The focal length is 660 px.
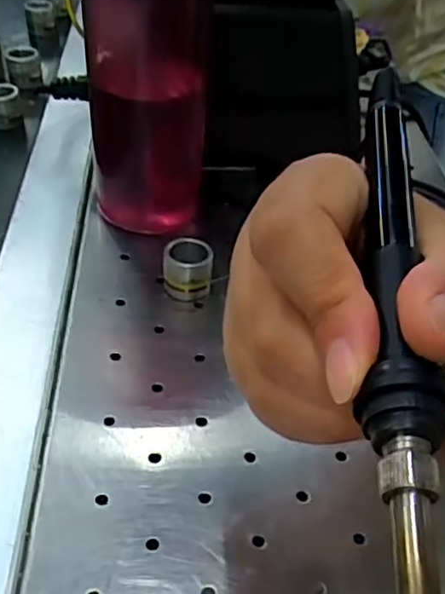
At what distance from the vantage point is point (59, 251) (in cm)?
36.7

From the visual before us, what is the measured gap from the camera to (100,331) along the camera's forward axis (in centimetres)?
32.2

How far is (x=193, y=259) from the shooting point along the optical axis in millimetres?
332

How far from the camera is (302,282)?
15.3cm

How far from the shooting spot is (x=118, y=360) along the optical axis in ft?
1.009

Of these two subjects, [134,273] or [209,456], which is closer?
[209,456]

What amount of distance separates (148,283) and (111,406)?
3.46 inches

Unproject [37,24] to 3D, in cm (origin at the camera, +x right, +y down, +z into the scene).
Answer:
(-19.2, -28.2, 73.3)

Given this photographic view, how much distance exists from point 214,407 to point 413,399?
0.153 m

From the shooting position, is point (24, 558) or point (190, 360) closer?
point (24, 558)

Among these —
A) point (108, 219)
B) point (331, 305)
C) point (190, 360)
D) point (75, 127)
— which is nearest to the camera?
point (331, 305)

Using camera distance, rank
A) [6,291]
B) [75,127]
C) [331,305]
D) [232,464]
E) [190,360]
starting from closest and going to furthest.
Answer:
[331,305], [232,464], [190,360], [6,291], [75,127]

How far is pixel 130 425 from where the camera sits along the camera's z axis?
0.917 feet

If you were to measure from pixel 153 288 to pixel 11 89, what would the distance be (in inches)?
9.19

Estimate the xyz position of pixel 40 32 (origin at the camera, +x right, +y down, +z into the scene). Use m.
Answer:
(-0.192, -0.278, 0.744)

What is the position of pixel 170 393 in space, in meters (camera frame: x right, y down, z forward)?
(-0.023, 0.043, 0.294)

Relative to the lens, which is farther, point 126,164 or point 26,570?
point 126,164

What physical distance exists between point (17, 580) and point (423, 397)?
0.160m

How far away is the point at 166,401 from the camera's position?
29.0 cm

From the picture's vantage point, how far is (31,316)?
328 mm

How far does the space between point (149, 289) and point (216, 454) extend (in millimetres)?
112

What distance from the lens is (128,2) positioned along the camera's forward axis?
0.399 meters

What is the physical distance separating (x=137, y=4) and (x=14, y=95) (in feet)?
0.469
